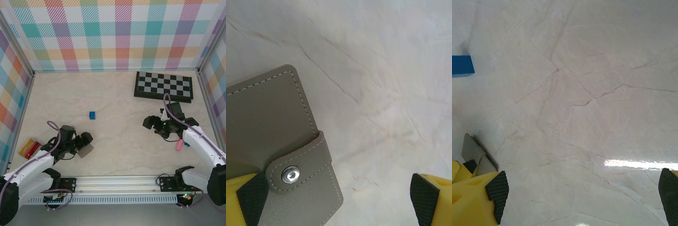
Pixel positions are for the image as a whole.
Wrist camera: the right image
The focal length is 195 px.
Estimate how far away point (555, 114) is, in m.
0.245
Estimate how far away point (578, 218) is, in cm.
25.9
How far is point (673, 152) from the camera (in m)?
0.168
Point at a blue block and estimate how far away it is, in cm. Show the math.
Location: (457, 66)
Edges: (455, 55), (457, 76)
Span in the image = √((457 - 455)² + (76 - 55)²) = 21 px
Real span ≈ 3.5 cm
Depth = focal length · real span / span in the image = 195 · 3.5 / 21 = 32.5 cm
